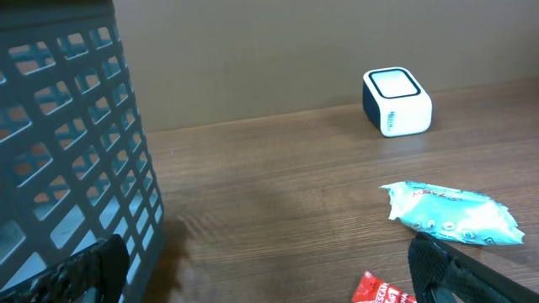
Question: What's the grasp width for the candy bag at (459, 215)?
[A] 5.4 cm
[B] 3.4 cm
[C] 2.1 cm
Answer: [A] 5.4 cm

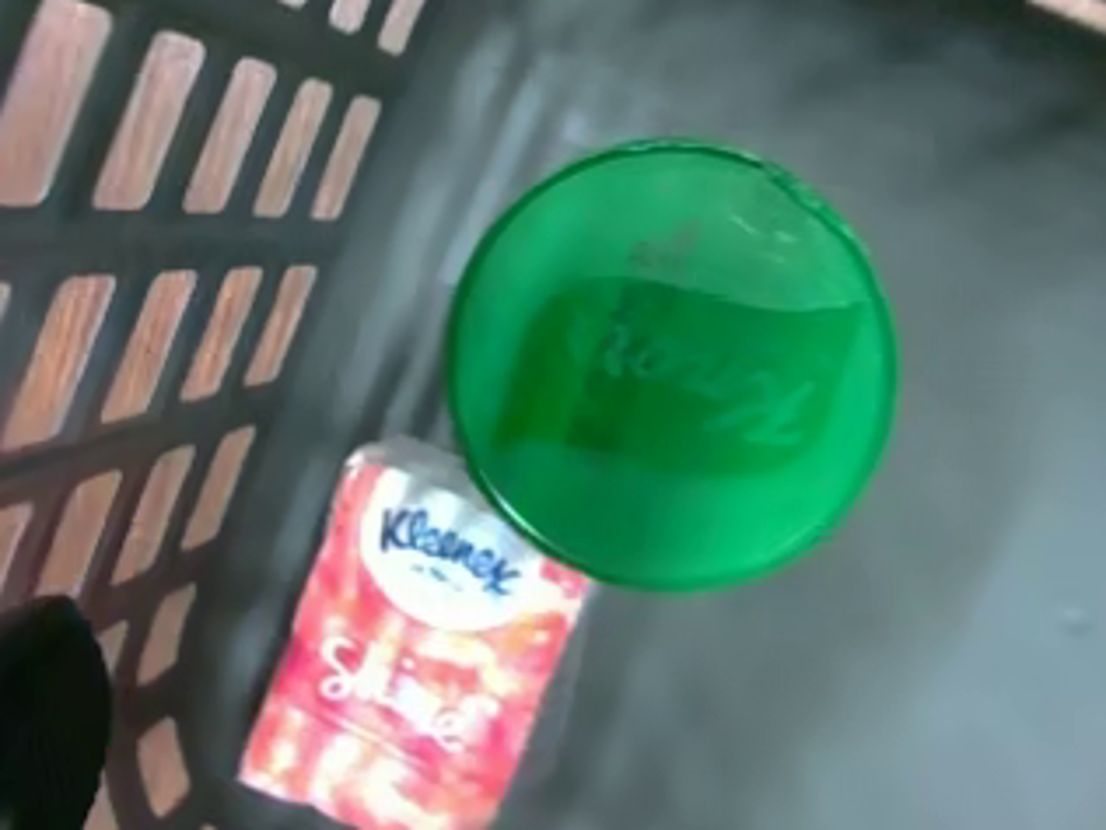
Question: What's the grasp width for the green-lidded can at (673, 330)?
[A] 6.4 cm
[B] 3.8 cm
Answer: [A] 6.4 cm

